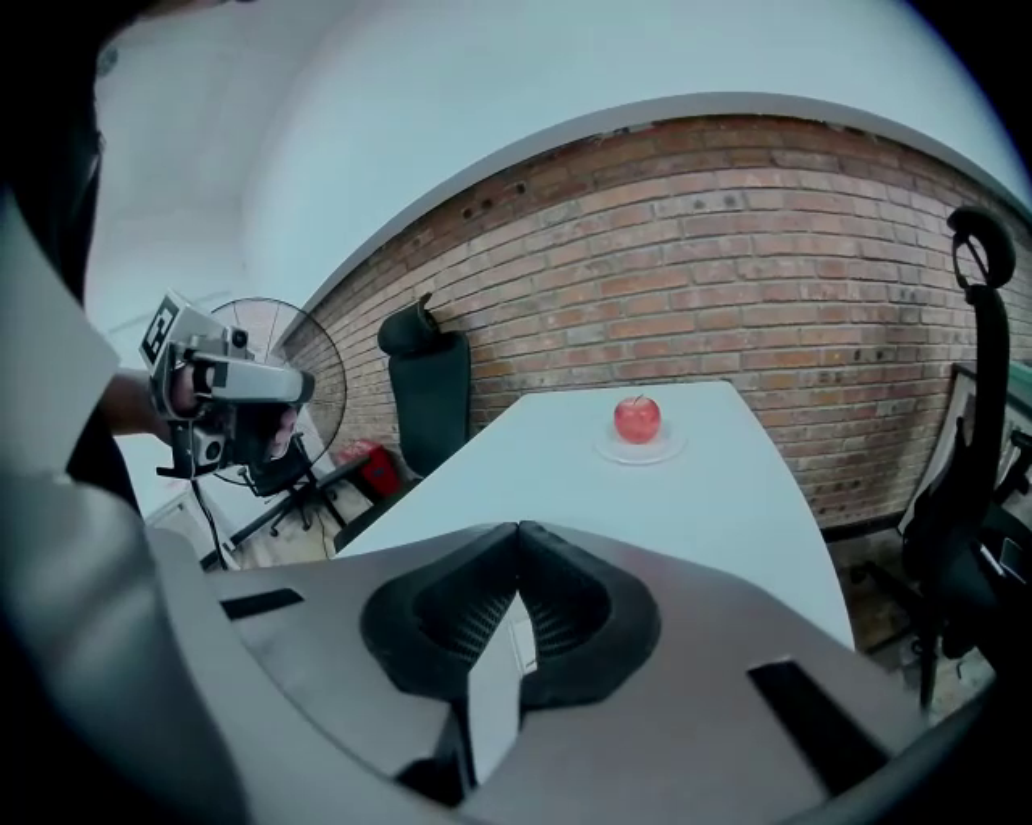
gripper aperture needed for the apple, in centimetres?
7.4 centimeters.
